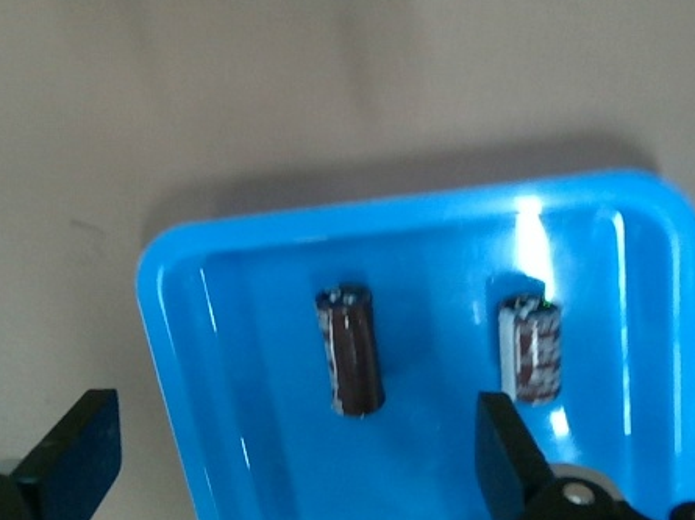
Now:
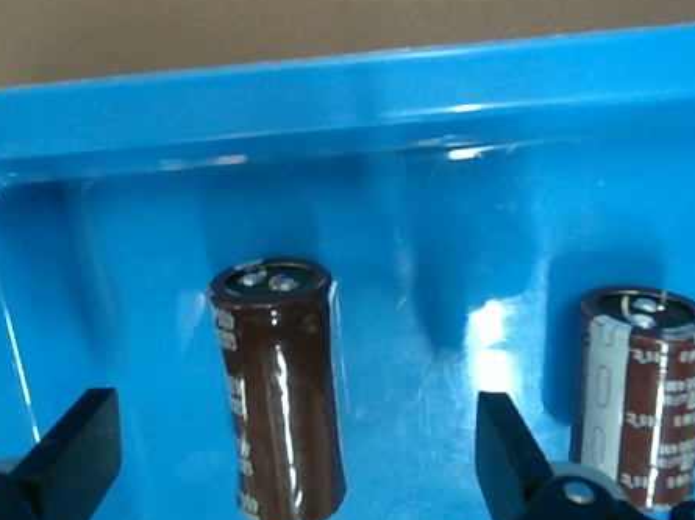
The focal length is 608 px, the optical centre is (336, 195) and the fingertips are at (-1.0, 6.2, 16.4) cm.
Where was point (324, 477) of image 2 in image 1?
[373, 389]
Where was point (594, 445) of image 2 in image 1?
[504, 374]
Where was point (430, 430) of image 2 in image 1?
[429, 369]
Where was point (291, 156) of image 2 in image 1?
[350, 237]
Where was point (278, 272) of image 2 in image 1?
[347, 292]
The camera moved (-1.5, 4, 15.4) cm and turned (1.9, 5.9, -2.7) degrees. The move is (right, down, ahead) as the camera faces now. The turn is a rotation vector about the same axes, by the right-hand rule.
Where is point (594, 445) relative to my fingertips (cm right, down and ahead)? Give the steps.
In image 1: (504, 374)
Lens distortion: small
Without the rotation = (504, 374) rotated by (-1.9, -5.9, 2.7) degrees = (431, 398)
Shift in x = 431 - 594 = -163 px
Pixels from centre = 431 - 336 = 95 px
Depth = (focal length × move right - pixels from centre × move ahead) / shift = (608 × (-1.5) - 95 × 15.4) / (-163) = (-912 - 1463) / (-163) = -2375 / (-163) = 14.6 cm
Right of the camera = (x - centre x) × depth / focal length = (594 - 336) × 14.6 / 608 = 6.2 cm
Down from the camera = (y - centre y) × depth / focal length = (445 - 195) × 14.6 / 608 = 6.0 cm
Offset = (right, down, depth) - fingertips = (6.2, 6.0, 14.6) - (-1.0, 6.2, 16.4) = (7.2, -0.2, -1.8) cm
Between the fingers? no
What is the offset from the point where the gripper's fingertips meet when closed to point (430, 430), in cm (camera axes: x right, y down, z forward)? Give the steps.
In image 1: (429, 369)
Lens distortion: small
Without the rotation = (429, 369) rotated by (-1.9, -5.9, 2.7) degrees = (358, 392)
Shift in x = 358 - 430 = -72 px
Pixels from centre = 358 - 336 = 22 px
Depth = (focal length × move right - pixels from centre × move ahead) / shift = (608 × (-1.5) - 22 × 15.4) / (-72) = (-912 - 338.8) / (-72) = -1250.8 / (-72) = 17.4 cm
Right of the camera = (x - centre x) × depth / focal length = (430 - 336) × 17.4 / 608 = 2.7 cm
Down from the camera = (y - centre y) × depth / focal length = (430 - 195) × 17.4 / 608 = 6.7 cm
Offset = (right, down, depth) - fingertips = (2.7, 6.7, 17.4) - (-1.0, 6.2, 16.4) = (3.7, 0.5, 1.0) cm
Between the fingers? maybe
